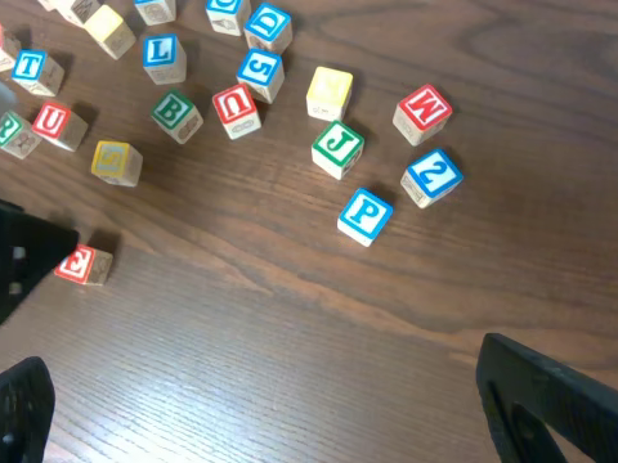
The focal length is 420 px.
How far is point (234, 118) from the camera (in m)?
0.344
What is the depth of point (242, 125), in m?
0.355
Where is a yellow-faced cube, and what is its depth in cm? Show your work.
Pixel: (328, 94)
Endpoints: (323, 118), (335, 69)
Size in pixels = √((335 − 323)² + (118 − 69)²) = 50 px
Actual size ≈ 3.9 cm
Depth = focal length × actual size ÷ size in pixels = 420 × 3.9 ÷ 50 = 32.8 cm
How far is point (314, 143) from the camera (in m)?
0.326
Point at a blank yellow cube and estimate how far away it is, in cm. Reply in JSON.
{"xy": [106, 26], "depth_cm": 38.4}
